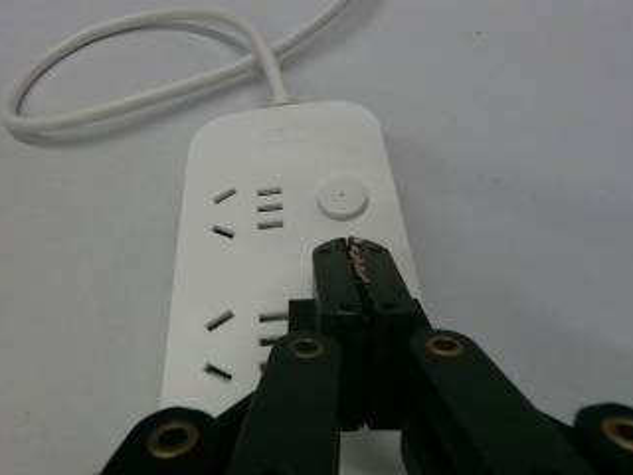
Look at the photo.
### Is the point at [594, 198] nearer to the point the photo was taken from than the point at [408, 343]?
No.

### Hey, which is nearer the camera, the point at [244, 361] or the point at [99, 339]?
The point at [244, 361].

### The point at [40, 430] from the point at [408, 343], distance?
0.124 metres.

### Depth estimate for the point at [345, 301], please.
0.075 metres.

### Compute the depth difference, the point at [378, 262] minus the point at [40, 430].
-0.042 metres.

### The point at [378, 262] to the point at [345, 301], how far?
0.016 metres.

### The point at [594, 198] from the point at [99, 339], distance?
0.184 metres.

